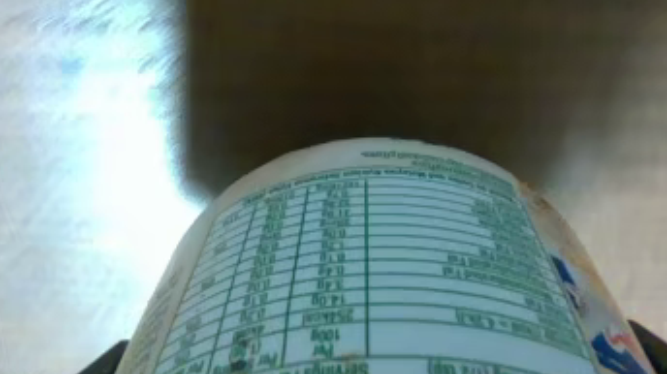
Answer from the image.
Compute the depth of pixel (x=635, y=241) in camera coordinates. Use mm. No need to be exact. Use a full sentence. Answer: From the viewpoint of this photo, pixel (x=635, y=241) is 122 millimeters away.
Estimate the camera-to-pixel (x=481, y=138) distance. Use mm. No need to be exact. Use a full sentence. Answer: From the viewpoint of this photo, pixel (x=481, y=138) is 107 millimeters away.
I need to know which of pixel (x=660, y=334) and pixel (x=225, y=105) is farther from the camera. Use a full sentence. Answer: Given pixel (x=660, y=334) and pixel (x=225, y=105), the farther one from the lens is pixel (x=660, y=334).
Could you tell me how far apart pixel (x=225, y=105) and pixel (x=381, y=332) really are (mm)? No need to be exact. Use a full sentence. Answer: From pixel (x=225, y=105) to pixel (x=381, y=332) it is 55 millimeters.
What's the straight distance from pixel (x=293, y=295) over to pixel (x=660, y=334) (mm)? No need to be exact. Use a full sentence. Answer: The real-world distance between pixel (x=293, y=295) and pixel (x=660, y=334) is approximately 110 millimeters.
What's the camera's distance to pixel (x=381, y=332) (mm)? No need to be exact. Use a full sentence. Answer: The estimated depth of pixel (x=381, y=332) from the camera is 61 millimeters.
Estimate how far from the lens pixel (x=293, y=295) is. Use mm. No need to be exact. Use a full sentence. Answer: Pixel (x=293, y=295) lies at roughly 67 millimeters from the camera.
